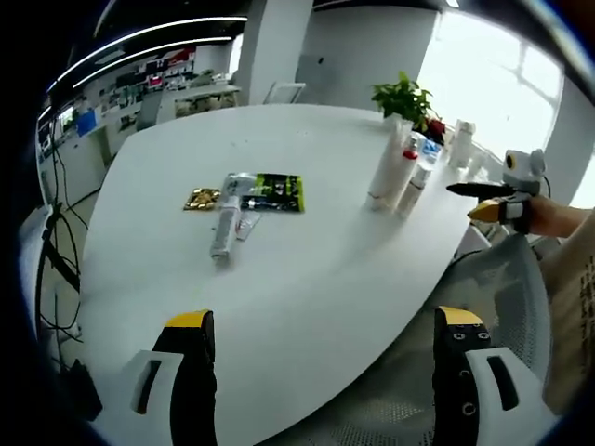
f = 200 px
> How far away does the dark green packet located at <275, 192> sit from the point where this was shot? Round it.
36 centimetres
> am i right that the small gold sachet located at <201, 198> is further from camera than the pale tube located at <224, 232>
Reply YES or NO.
YES
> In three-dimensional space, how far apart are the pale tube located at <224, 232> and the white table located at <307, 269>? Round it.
12 centimetres
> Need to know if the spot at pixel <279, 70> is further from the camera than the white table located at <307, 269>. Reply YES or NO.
YES
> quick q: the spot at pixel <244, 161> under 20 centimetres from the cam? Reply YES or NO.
NO
